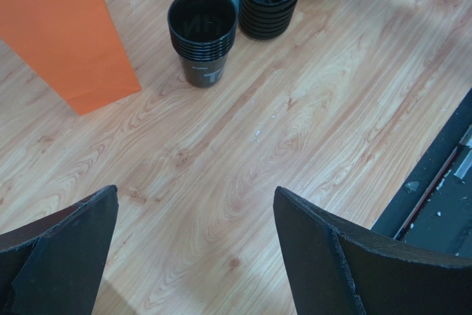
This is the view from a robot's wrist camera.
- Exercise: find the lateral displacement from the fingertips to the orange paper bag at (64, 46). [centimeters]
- Left: 15.8 centimeters
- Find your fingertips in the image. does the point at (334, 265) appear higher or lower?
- Lower
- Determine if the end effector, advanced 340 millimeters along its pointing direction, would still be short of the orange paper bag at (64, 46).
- No
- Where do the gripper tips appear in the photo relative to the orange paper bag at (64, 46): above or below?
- Below
